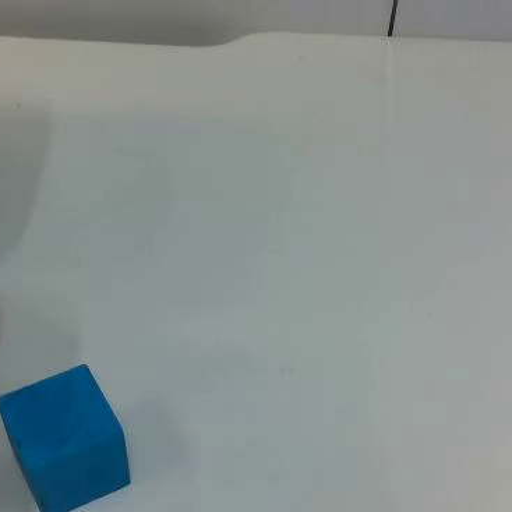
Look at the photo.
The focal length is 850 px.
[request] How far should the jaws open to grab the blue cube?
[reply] Somewhere near 0.050 meters.
